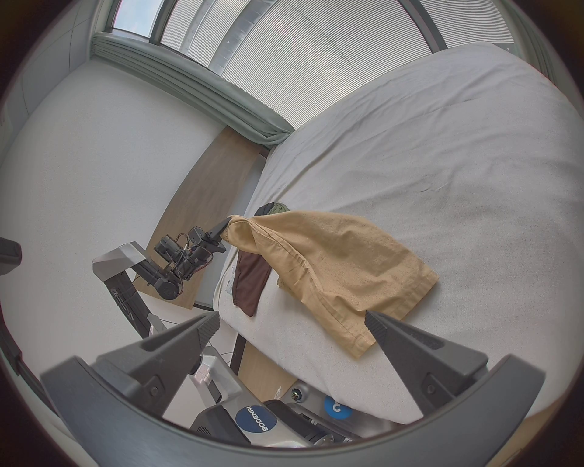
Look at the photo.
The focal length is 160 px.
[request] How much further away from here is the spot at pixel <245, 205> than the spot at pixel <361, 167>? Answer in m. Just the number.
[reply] 0.762
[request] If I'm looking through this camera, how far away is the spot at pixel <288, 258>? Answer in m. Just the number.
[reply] 0.347
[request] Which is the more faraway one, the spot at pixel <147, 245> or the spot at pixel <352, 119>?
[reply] spot at pixel <147, 245>
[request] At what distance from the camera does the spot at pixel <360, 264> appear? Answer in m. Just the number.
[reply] 0.296
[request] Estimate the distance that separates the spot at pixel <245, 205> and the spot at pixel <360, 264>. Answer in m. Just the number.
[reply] 1.093
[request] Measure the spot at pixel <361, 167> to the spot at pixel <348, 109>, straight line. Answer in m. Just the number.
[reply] 0.551
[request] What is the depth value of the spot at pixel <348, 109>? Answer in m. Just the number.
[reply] 0.709
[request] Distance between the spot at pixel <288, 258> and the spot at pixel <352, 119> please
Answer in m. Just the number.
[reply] 0.734
